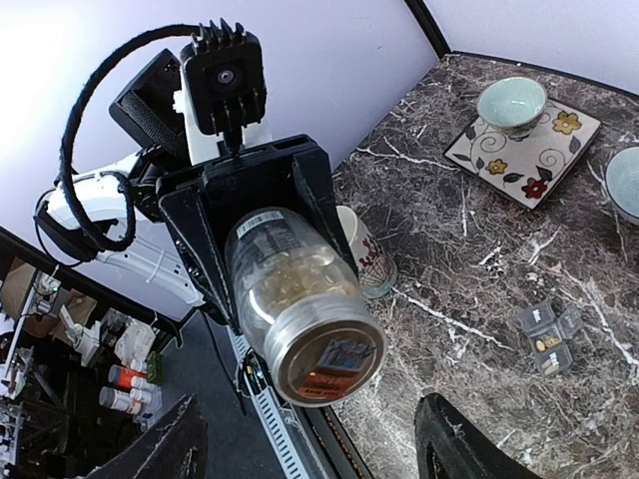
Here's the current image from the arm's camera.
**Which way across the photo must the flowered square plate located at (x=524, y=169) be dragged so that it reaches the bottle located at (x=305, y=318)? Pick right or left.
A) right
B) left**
B

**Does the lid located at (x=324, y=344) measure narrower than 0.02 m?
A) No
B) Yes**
A

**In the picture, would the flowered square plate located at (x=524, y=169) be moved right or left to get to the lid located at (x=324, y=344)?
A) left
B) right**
A

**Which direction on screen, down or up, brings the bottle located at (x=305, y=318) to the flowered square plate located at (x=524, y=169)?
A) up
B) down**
A

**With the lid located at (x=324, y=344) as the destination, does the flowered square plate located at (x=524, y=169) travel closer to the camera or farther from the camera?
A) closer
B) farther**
A

